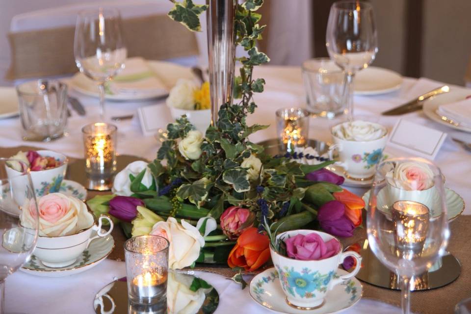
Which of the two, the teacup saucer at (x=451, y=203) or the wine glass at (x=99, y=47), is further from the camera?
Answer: wine glass
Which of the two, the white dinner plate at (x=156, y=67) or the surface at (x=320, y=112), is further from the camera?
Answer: white dinner plate at (x=156, y=67)
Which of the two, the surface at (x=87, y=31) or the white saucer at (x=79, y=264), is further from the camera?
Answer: surface at (x=87, y=31)
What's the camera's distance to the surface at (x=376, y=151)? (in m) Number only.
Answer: 1.43
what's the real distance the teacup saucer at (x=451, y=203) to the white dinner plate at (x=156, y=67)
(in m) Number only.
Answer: 0.92
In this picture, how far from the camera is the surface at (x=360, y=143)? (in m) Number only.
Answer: 1.42
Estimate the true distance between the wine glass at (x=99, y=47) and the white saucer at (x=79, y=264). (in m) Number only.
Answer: 0.61
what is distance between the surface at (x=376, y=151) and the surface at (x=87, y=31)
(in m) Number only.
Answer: 0.61
